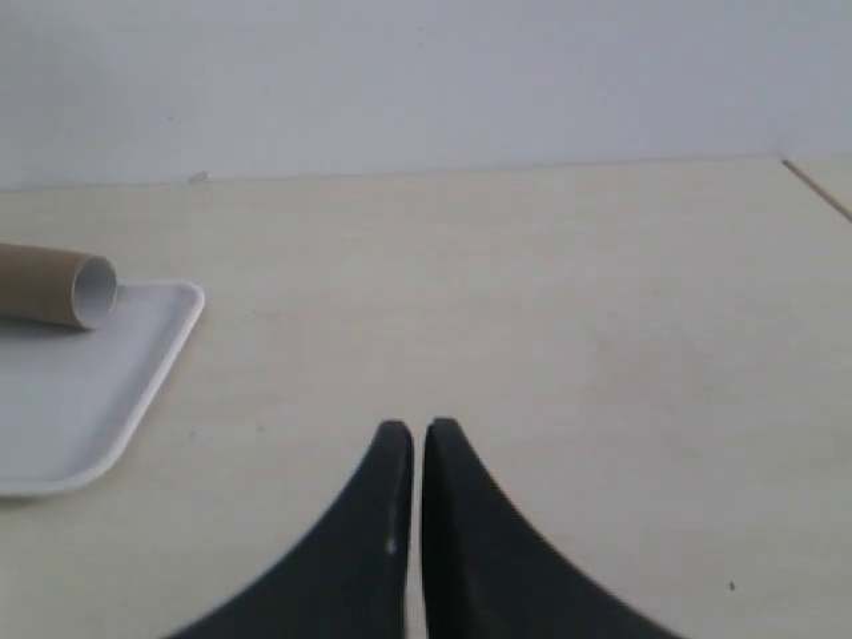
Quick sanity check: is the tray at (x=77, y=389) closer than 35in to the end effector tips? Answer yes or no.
Yes.

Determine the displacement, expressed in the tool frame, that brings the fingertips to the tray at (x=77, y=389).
8.5in to the left, 5.2in down and 10.7in forward.

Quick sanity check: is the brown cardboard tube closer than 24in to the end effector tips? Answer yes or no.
Yes.

